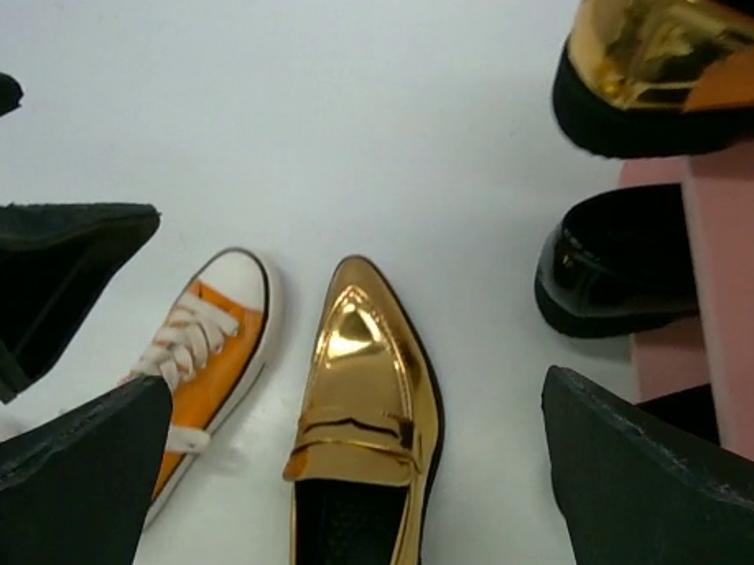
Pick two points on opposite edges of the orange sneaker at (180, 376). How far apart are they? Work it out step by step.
Physical span ≈ 7.7 cm
Opposite edges: (145, 352), (231, 410)
Span in pixels = √((231 - 145)² + (410 - 352)²) = 104 px
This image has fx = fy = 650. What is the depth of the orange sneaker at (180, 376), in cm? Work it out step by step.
Depth = focal length × physical span / span in pixels = 650 × 7.7 / 104 = 48.1 cm
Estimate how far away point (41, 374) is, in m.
0.222
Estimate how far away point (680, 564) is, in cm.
8.2
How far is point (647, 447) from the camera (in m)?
0.094
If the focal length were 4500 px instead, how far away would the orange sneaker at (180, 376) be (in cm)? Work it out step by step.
Depth = focal length × physical span / span in pixels = 4500 × 7.7 / 104 = 333.2 cm
